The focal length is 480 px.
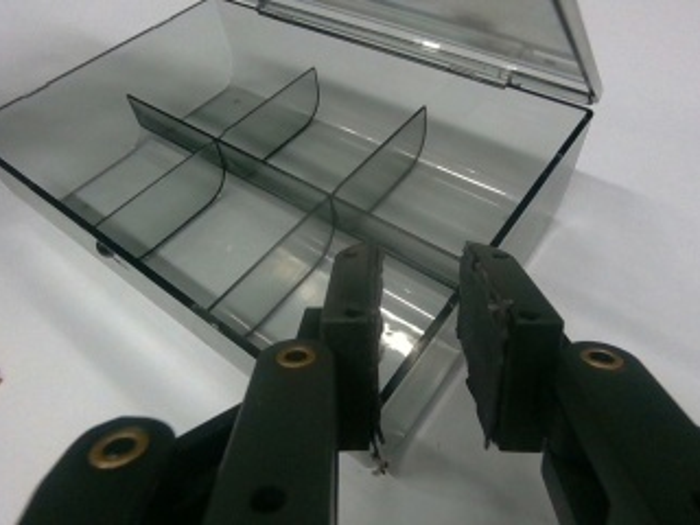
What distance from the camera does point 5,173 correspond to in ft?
0.53

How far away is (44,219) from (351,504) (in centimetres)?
17.4

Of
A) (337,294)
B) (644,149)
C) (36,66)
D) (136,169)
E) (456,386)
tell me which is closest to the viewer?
(337,294)

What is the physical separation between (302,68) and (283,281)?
0.11 metres

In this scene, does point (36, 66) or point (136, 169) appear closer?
point (136, 169)

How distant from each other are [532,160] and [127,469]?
159 mm

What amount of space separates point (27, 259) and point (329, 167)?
12.6 centimetres

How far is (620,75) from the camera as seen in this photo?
231 mm

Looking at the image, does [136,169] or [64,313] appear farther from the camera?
[136,169]

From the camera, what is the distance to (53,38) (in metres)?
0.32

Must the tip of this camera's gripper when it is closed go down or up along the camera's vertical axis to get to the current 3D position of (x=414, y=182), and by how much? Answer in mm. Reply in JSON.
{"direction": "up", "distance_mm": 39}

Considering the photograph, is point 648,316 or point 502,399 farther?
point 648,316

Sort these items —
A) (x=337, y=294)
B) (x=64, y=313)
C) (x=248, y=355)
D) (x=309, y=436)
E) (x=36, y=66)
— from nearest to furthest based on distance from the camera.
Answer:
(x=309, y=436), (x=337, y=294), (x=248, y=355), (x=64, y=313), (x=36, y=66)

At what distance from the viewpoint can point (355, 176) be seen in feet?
0.55

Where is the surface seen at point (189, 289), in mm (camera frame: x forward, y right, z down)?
(174, -57, 10)

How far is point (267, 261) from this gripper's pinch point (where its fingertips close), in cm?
5.3

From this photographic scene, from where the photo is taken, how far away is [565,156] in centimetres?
13.4

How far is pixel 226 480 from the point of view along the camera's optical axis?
0.164 feet

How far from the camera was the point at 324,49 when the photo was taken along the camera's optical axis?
0.654 ft

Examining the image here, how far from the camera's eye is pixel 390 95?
19.4 cm

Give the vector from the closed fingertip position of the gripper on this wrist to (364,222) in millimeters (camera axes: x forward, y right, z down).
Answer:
(47, -9, -20)

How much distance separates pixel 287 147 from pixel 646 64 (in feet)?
0.61

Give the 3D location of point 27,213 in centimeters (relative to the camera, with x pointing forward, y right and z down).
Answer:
(21.2, -13.9, -2.1)

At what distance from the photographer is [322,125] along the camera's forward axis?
0.734 feet

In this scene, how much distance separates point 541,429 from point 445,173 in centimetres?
13.9

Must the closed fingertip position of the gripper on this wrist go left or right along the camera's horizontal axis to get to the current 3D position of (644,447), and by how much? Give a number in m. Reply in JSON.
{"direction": "right", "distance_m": 0.018}

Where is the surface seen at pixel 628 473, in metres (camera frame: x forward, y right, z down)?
(0.047, 0.029, 0.022)
